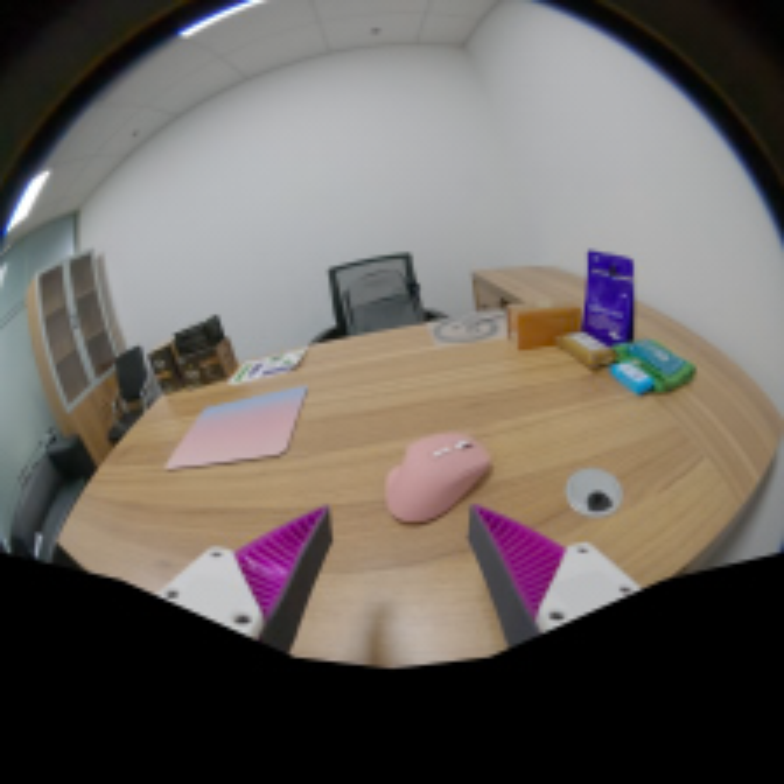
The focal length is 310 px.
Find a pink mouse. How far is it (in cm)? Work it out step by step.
Position in the image: (435, 470)
Endpoints: (406, 450), (456, 500)
Apparent span = √((456 − 406)² + (500 − 450)²) = 71 px
True span ≈ 7.3 cm
Distance = focal length × true span / apparent span = 310 × 7.3 / 71 = 31.9 cm
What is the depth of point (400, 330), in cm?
78.9
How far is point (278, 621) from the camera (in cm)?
6.9
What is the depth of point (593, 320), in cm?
52.3
